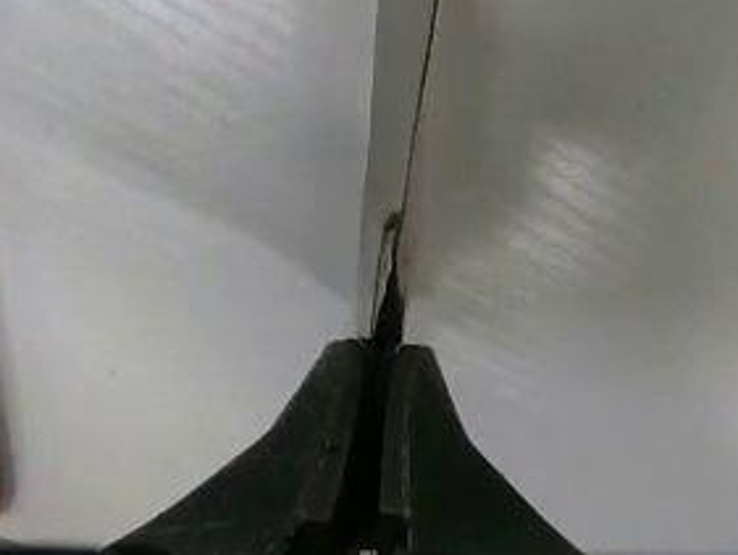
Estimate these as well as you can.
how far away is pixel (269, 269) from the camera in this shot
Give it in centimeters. Approximately 15.7 centimeters.
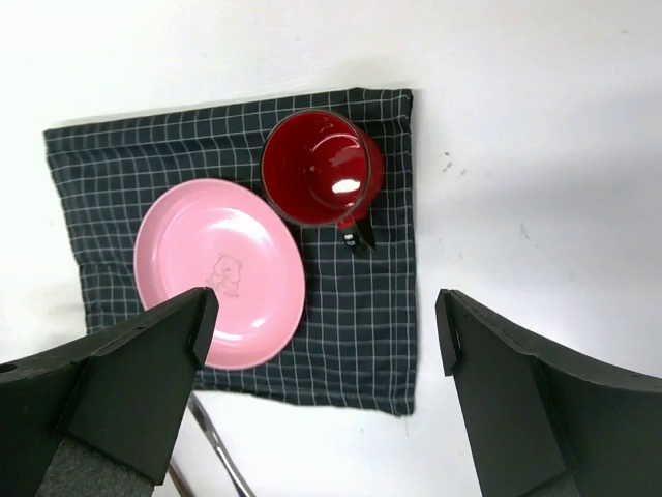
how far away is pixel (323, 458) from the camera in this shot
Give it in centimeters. Approximately 44.6 centimeters.
